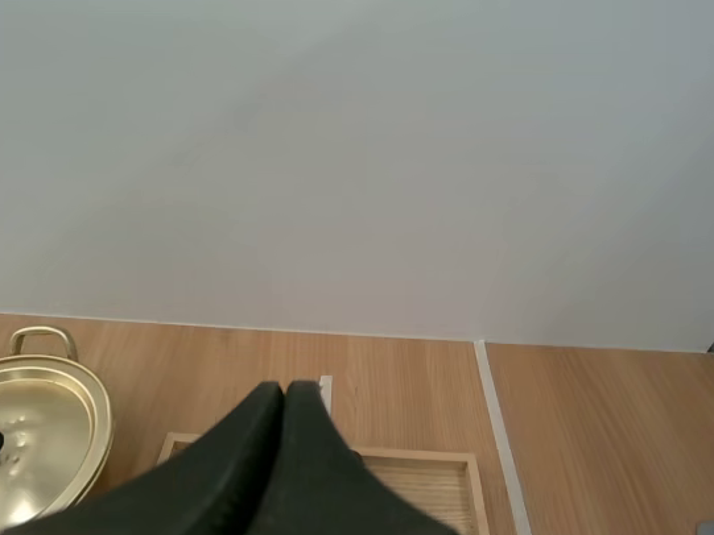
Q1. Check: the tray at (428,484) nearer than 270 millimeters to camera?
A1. no

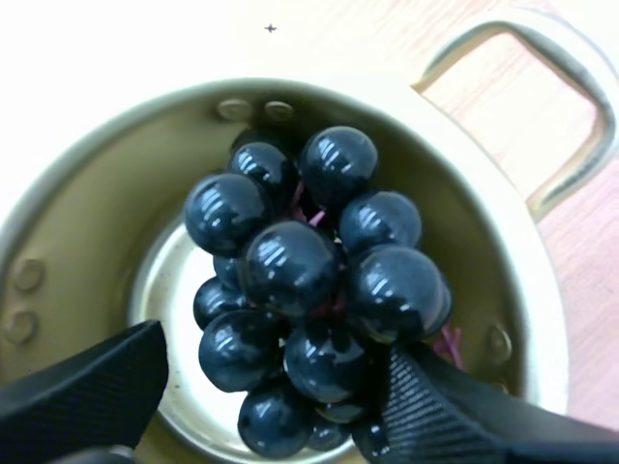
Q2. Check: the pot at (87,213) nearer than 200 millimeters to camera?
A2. yes

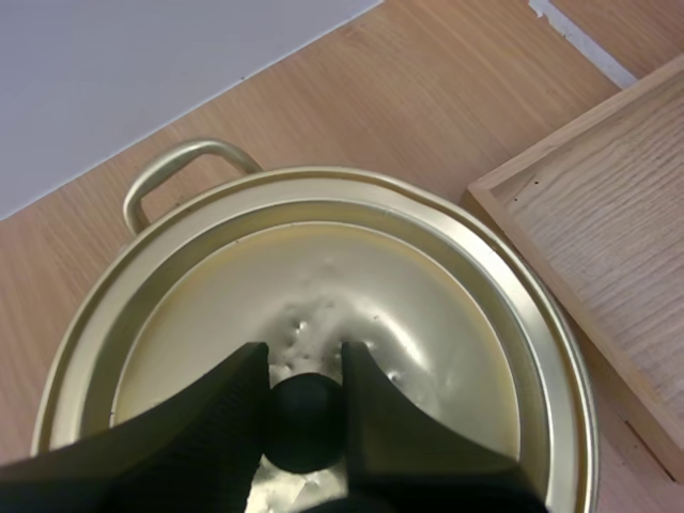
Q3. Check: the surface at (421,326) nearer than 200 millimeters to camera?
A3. yes

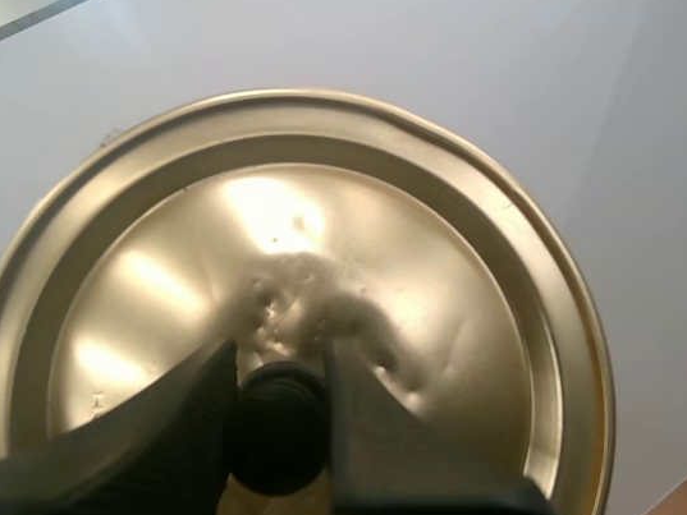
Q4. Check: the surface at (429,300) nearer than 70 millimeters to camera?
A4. no

